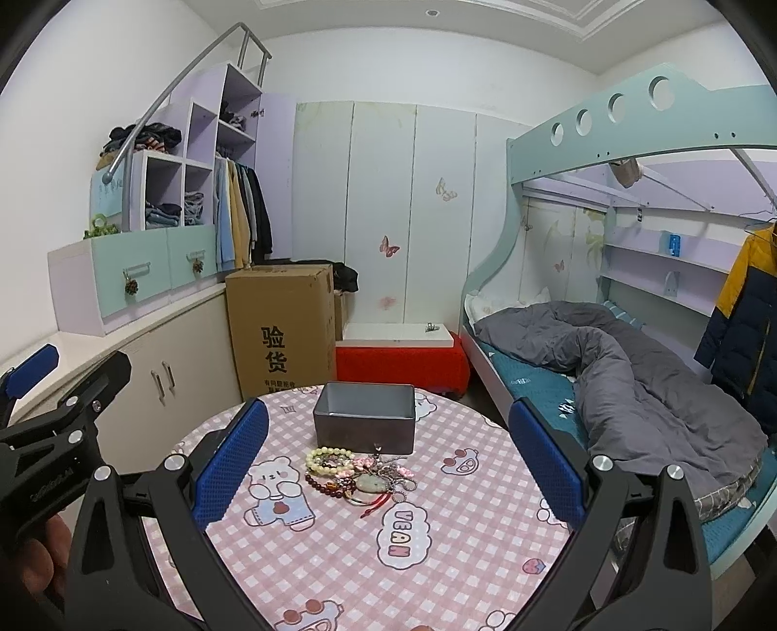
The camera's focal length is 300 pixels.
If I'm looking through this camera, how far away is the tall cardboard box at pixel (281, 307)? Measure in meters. I'd estimate 1.193 meters.
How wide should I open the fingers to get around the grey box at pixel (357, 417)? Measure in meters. Maybe 0.139 meters.
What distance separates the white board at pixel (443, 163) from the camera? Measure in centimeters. I'd say 167.7 centimeters.
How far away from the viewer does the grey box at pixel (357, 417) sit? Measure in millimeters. Roughly 389 millimeters.
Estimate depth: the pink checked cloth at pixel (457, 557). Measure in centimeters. Depth: 23.6 centimeters.
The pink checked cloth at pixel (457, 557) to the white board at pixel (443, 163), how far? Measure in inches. It comes to 74.8 inches.
